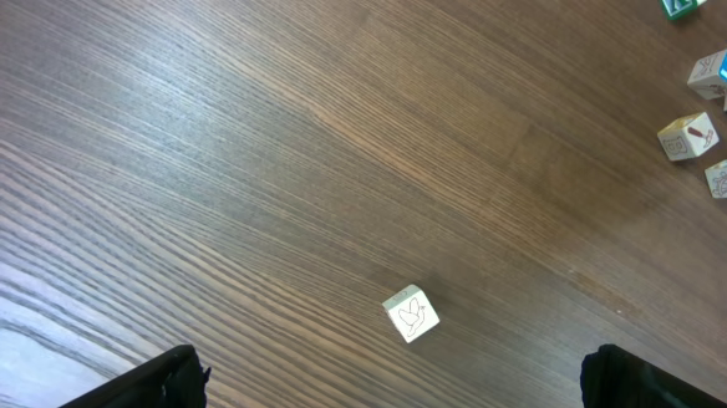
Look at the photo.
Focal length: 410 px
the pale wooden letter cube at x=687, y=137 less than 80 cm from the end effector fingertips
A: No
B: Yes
B
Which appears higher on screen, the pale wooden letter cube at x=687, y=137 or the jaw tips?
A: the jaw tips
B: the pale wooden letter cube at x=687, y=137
B
